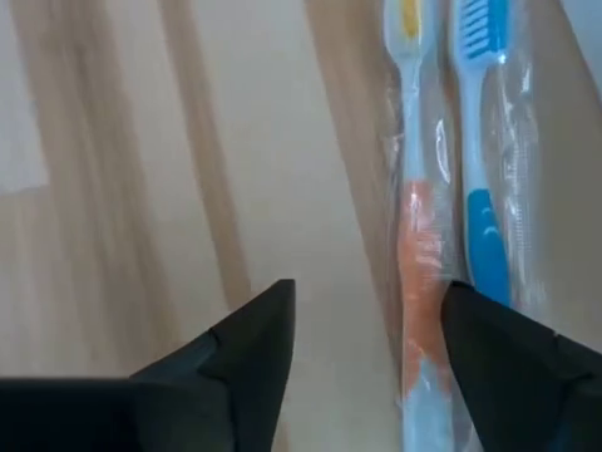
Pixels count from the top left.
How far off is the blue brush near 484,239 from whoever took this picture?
Approximately 11.5 cm.
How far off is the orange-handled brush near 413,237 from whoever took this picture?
Approximately 12.1 cm.
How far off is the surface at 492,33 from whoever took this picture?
Approximately 10.9 cm.
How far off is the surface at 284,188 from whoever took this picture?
Approximately 12.4 cm.
